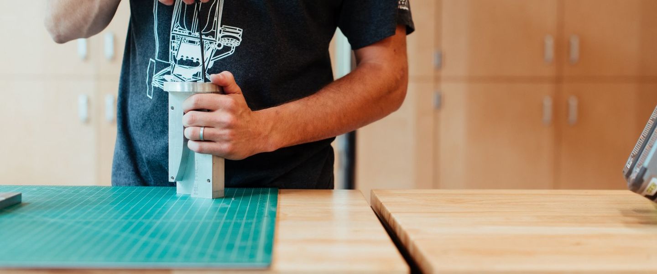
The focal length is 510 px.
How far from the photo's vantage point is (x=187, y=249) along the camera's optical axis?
0.55m

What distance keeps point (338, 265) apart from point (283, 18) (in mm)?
674

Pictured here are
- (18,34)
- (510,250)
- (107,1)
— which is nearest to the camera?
(510,250)

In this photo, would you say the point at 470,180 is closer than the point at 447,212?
No

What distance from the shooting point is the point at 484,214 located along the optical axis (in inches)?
29.2

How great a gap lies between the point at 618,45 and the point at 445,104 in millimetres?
885

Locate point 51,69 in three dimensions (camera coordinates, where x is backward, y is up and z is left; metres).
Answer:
(-2.36, 0.31, 1.27)

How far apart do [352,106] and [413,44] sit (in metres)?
1.46

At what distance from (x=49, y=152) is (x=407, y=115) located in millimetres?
1681

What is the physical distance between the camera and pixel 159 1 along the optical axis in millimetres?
1018

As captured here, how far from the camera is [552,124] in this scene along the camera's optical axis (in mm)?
2486

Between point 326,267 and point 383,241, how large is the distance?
0.11 meters

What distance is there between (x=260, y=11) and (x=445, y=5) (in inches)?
62.9

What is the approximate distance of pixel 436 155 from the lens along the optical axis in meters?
2.50

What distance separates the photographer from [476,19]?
2.43m

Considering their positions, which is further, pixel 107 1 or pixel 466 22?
pixel 466 22

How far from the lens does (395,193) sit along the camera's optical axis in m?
0.92

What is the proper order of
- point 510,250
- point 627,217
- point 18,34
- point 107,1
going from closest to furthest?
point 510,250 → point 627,217 → point 107,1 → point 18,34

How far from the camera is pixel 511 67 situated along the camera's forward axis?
2455 mm

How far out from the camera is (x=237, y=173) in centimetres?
103

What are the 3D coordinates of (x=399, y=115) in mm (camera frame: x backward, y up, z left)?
(-2473, 102, -343)

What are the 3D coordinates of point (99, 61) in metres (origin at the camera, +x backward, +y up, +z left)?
(-2.36, 0.35, 1.05)

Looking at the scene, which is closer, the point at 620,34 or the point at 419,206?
the point at 419,206
